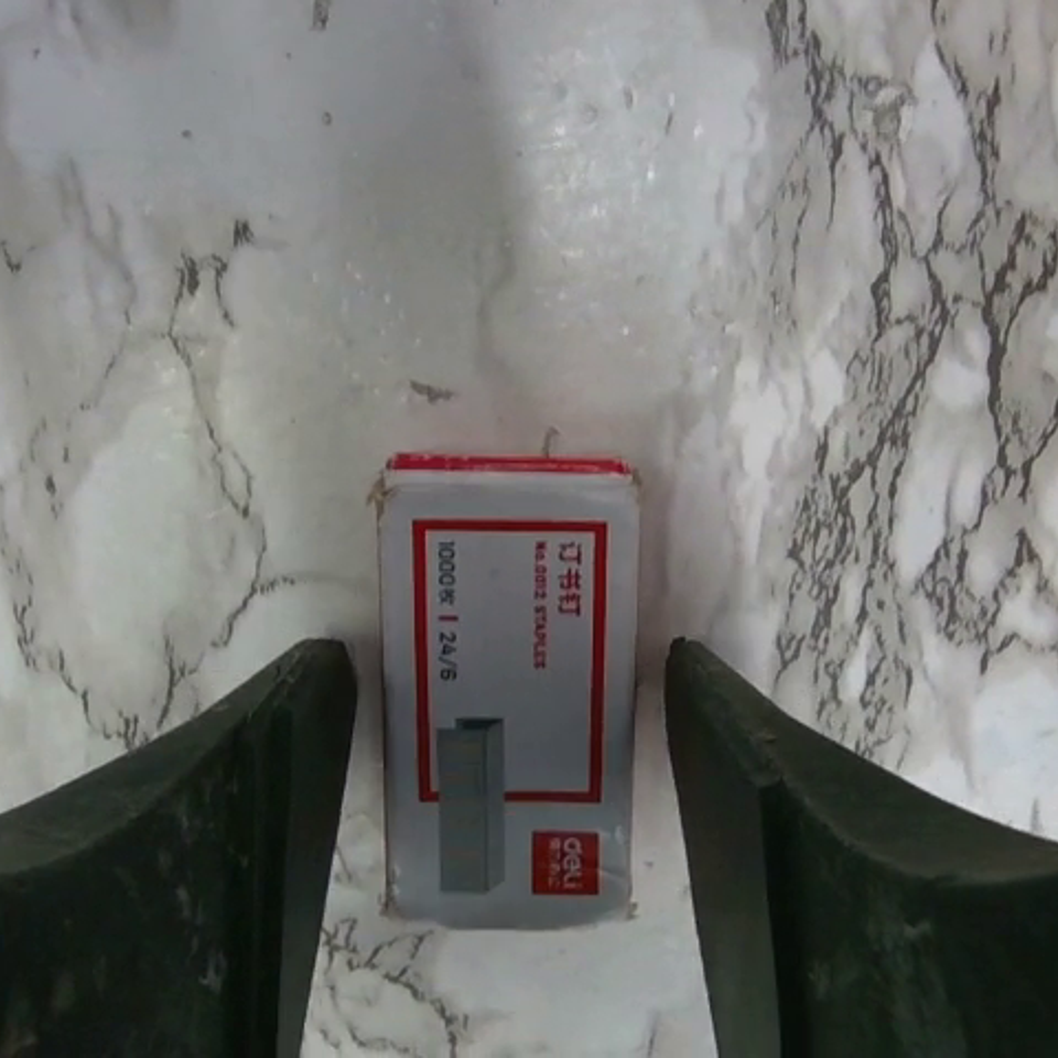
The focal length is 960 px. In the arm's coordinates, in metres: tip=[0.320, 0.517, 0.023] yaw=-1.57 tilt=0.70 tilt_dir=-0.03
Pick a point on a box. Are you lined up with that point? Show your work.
Box: at (503, 527)
Spot straight below the gripper: (506, 655)
Error right in the picture ≈ 0.000 m
Error up in the picture ≈ 0.022 m
Picture right, in the arm's axes = (cos(yaw), sin(yaw)) = (cos(-1.57), sin(-1.57)) = (0.001, -1.000)
Picture up, in the arm's axes = (-sin(yaw), cos(yaw)) = (1.000, 0.001)
Move = error right × picture right + error up × picture up = 0.000 × (0.001, -1.000) + 0.022 × (1.000, 0.001) = (0.022, 0.000) m
Goal = tip + move = (0.320, 0.517) + (0.022, 0.000) = (0.342, 0.517) m
Length of the move = √(0.022² + 0.000²) = 0.022 m
Lined up (within 0.02 m)? 0.022 ≥ 0.02, so no
